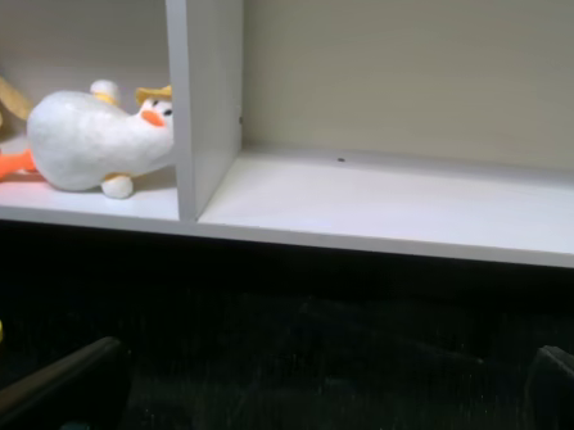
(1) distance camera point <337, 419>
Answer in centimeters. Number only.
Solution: 27
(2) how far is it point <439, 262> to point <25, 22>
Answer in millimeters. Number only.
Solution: 468
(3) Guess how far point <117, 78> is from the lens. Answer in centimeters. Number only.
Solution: 43
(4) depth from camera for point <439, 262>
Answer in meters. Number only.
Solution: 0.43
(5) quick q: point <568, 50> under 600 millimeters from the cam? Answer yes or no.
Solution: Yes
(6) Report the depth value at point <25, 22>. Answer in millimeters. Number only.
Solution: 423
